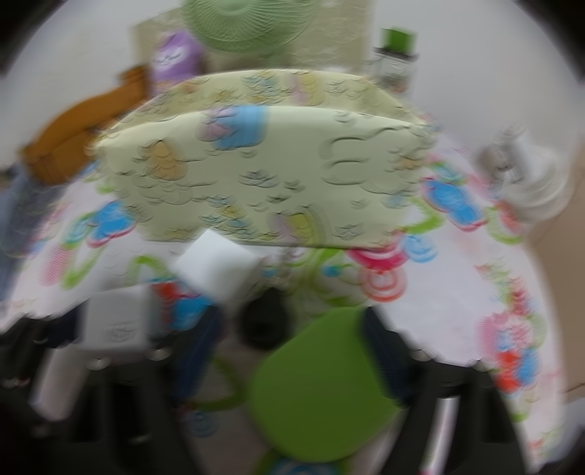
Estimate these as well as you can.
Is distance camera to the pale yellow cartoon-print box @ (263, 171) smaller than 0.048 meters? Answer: No.
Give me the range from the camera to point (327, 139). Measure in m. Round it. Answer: Roughly 0.09 meters.
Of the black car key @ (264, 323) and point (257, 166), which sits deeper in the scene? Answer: The black car key @ (264, 323).
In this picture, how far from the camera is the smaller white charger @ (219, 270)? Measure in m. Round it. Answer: Roughly 0.12 meters.
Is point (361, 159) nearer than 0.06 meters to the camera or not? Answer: No.
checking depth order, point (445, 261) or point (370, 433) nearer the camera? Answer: Point (370, 433).
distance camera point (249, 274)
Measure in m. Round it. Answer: Roughly 0.12 meters.
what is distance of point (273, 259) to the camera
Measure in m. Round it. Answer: Roughly 0.15 meters.
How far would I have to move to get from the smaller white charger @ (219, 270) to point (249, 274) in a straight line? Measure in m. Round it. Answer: Roughly 0.02 meters.
